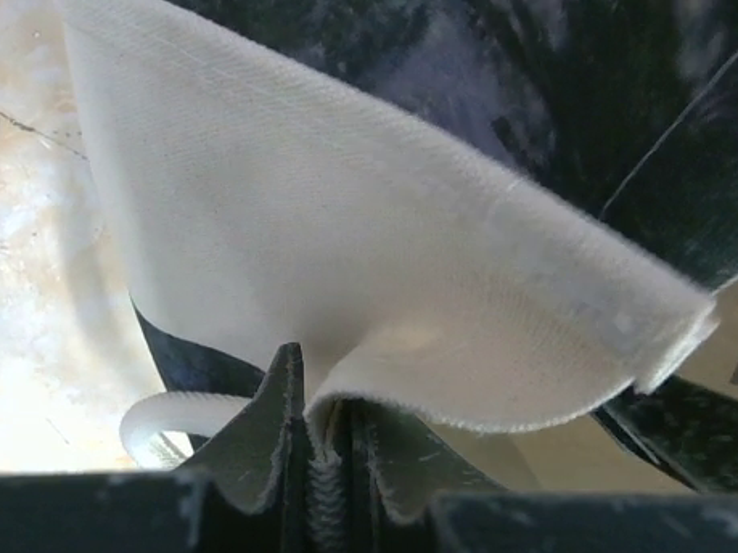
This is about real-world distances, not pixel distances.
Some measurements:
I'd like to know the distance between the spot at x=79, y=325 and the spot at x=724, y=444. Roughly 26.3 cm
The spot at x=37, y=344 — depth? Roughly 28.1 cm
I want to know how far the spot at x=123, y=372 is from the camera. Roughly 31.2 cm
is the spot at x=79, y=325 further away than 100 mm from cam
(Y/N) Y
